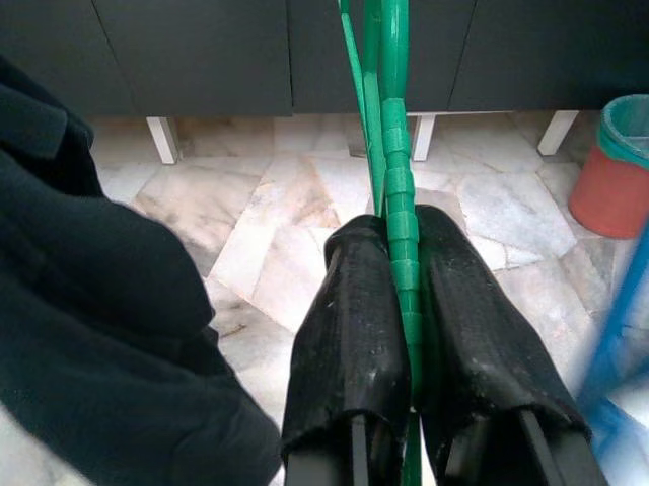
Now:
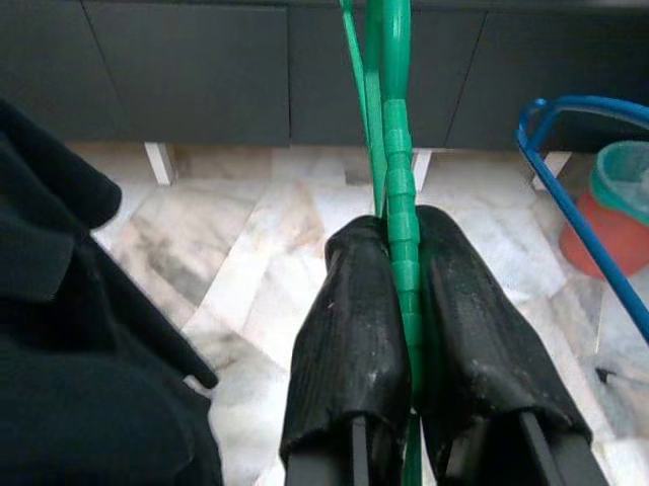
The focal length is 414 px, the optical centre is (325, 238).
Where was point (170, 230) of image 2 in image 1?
[176, 206]
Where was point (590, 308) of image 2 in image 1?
[602, 266]
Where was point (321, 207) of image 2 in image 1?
[326, 179]
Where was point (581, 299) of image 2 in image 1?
[592, 258]
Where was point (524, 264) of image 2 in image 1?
[533, 226]
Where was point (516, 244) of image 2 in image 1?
[524, 207]
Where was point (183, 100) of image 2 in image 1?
[183, 71]
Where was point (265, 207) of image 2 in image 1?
[269, 181]
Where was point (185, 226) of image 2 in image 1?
[190, 202]
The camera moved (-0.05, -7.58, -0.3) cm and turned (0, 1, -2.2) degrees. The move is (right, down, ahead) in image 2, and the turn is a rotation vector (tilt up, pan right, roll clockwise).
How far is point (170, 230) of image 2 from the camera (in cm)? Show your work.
In image 1: (176, 206)
Lens distortion: small
Corrected for the turn = (176, 206) rotated by (0, -1, 2.2) degrees = (169, 200)
Parallax in y = 200 − 230 = -30 px
Pixels from centre = 200 − 238 = -38 px
Depth = (focal length × move down − pixels from centre × move ahead) / parallax = (414 × (-7.58) − (-38) × (-0.3)) / (-30) = (-3138.12 − 11.4) / (-30) = -3149.52 / (-30) = 105.0 cm
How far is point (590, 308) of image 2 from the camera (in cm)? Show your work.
In image 1: (602, 266)
Lens distortion: small
Corrected for the turn = (602, 266) rotated by (0, -1, 2.2) degrees = (590, 276)
Parallax in y = 276 − 308 = -32 px
Pixels from centre = 276 − 238 = 38 px
Depth = (focal length × move down − pixels from centre × move ahead) / parallax = (414 × (-7.58) − 38 × (-0.3)) / (-32) = (-3138.12 − (-11.4)) / (-32) = -3126.72 / (-32) = 97.7 cm
